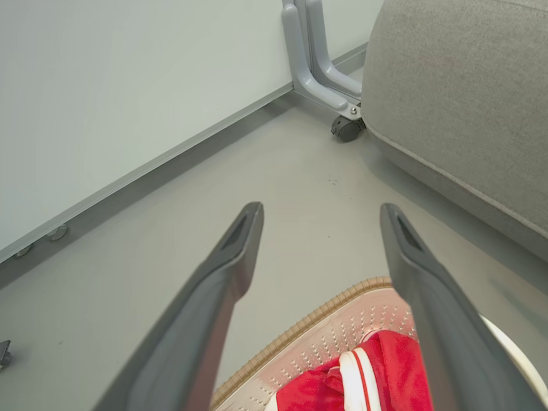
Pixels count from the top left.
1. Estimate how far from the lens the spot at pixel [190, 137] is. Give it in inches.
about 23.7 in
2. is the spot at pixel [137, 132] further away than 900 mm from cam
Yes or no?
no
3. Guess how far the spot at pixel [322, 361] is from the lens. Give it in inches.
about 13.2 in
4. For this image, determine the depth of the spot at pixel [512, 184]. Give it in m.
about 0.304 m
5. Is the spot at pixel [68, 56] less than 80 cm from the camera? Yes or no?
yes
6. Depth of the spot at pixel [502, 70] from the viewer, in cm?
about 25.5 cm
